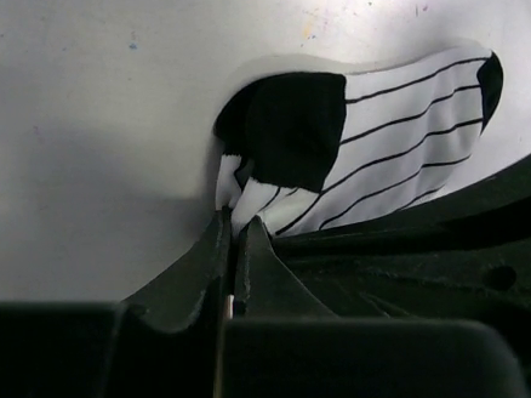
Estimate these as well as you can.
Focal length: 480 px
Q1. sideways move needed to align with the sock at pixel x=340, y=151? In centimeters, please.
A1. 3.7 centimetres to the right

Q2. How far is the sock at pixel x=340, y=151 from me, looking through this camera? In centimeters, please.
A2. 18.5 centimetres

